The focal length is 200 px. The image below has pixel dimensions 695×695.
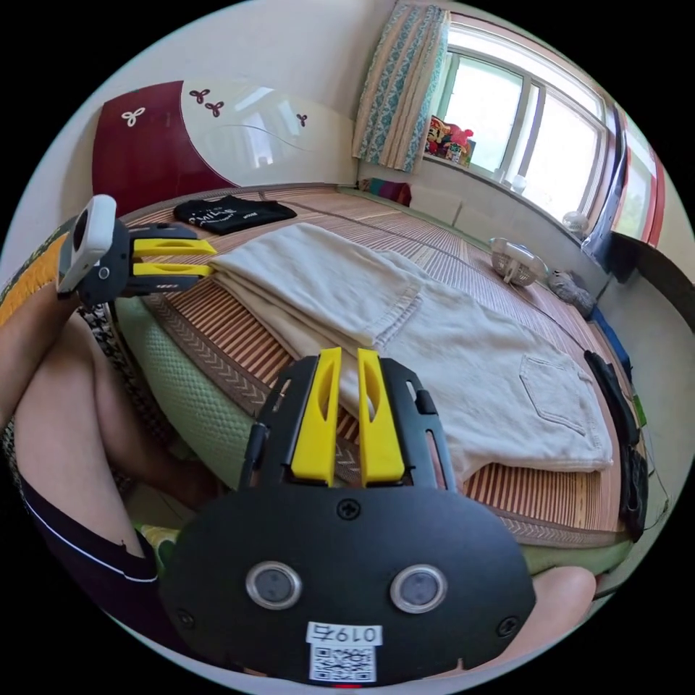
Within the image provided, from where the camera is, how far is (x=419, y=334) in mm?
350

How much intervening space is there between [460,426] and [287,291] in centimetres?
32.4

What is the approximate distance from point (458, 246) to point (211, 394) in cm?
139.2

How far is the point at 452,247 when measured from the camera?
3.188 feet

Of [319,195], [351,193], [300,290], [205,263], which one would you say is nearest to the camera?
[300,290]

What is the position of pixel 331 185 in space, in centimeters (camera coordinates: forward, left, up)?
(157.2, 17.3, 160.0)

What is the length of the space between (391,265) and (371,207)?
1263 mm

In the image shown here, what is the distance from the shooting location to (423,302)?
16.44 inches

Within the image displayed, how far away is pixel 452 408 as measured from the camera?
25.6 cm

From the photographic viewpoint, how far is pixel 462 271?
701 millimetres

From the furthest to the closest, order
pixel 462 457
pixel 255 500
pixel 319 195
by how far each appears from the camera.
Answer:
pixel 319 195 → pixel 462 457 → pixel 255 500

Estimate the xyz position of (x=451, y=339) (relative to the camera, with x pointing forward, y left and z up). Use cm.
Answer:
(35.0, -18.9, 2.2)

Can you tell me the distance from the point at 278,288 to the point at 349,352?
0.157 meters

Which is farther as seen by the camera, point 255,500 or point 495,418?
point 495,418

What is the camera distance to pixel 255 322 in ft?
1.048

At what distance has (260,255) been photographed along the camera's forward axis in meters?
0.386

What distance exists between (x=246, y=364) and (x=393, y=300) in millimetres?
265

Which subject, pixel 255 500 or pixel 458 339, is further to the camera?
pixel 458 339

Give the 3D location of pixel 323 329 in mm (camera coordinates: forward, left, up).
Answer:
(289, 37, 33)

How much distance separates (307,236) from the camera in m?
0.471

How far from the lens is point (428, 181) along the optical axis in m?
1.581

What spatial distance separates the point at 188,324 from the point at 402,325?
1.265 ft

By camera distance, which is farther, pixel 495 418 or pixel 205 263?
pixel 205 263
